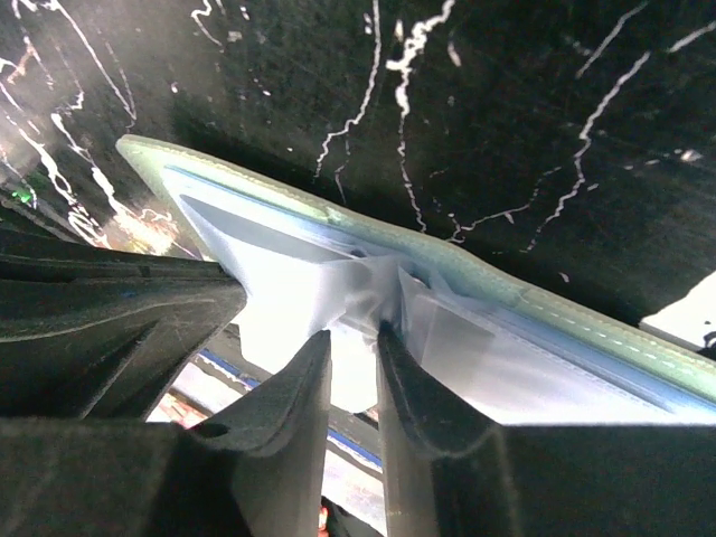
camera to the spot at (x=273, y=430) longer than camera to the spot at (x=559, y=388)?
No.
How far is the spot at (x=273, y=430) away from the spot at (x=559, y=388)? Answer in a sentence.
As the crow flies, the spot at (x=273, y=430) to the spot at (x=559, y=388) is 6.6 cm.
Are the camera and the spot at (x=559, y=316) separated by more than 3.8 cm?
Yes.
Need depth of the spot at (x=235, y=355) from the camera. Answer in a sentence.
The camera sees the spot at (x=235, y=355) at a depth of 30.2 cm.
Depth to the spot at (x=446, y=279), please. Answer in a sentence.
From the viewpoint of this photo, the spot at (x=446, y=279) is 10.2 cm away.
